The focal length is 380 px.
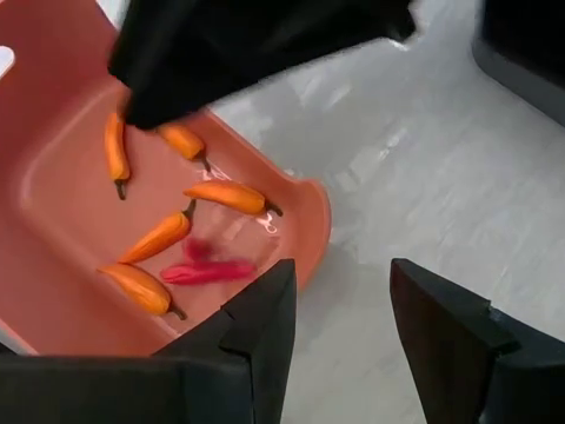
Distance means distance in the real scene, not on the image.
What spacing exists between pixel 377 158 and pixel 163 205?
149 millimetres

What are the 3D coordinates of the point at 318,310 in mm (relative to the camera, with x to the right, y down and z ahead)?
(24, 65, 251)

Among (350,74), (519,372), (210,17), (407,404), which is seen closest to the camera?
(519,372)

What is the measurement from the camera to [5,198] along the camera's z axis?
25.7 centimetres

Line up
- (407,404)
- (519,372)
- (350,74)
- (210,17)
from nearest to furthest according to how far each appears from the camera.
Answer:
1. (519,372)
2. (210,17)
3. (407,404)
4. (350,74)

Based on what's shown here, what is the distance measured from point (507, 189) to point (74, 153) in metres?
0.298

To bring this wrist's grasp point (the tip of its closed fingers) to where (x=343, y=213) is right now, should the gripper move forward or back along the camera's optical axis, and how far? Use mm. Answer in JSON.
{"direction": "forward", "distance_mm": 149}

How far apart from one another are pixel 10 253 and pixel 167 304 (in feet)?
0.300

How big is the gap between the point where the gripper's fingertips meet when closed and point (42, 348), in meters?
0.154

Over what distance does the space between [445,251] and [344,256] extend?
69 millimetres

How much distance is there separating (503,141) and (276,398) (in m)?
0.252

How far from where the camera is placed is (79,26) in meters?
0.221

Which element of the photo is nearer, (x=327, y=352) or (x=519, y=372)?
(x=519, y=372)

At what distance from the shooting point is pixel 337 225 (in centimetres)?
25.7

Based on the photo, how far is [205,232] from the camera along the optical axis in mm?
258

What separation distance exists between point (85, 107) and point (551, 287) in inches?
13.40

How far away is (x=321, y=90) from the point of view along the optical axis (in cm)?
26.7

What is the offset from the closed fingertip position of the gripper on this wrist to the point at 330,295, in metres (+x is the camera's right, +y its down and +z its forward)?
(0.015, 0.035, 0.143)

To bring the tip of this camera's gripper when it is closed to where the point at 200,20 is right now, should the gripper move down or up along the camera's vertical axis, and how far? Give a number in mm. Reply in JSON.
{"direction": "up", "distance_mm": 66}

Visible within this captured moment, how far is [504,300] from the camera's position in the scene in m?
0.245

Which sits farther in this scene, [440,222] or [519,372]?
[440,222]

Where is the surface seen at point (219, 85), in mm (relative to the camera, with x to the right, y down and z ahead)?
(-17, -34, 106)

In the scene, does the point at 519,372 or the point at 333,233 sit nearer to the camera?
the point at 519,372

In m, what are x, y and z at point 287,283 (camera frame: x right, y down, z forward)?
(0.001, 0.017, 0.089)

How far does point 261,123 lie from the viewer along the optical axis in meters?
0.267

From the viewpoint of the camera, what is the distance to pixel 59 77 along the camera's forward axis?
0.247m

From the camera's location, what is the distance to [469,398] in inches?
2.47
